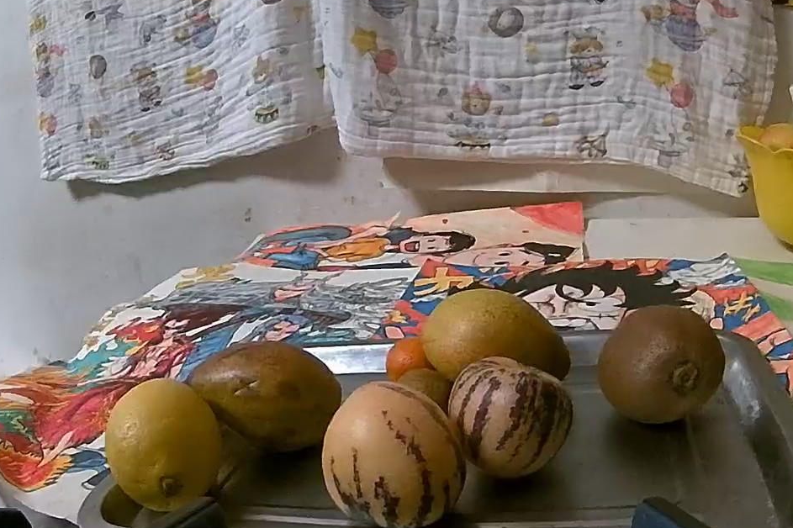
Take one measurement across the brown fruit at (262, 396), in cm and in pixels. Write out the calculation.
Real size ≈ 5.0 cm
Edges: (236, 433), (298, 347)
Size in the image = sqrt((298 - 236)^2 + (433 - 347)^2) = 106 px
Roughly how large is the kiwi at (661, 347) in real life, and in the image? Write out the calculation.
Real size ≈ 5.2 cm
Edges: (661, 305), (661, 424)
Size in the image = 424 - 305 = 119 px
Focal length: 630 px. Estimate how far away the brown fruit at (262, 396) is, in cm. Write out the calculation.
Distance = focal length * real size / size in the image = 630 * 5.0 / 106 = 29.7 cm
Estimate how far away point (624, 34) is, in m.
0.546
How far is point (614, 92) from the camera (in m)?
0.576
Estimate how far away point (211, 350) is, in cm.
43.9
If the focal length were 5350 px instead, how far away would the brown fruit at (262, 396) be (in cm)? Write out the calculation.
Distance = focal length * real size / size in the image = 5350 * 5.0 / 106 = 252.4 cm
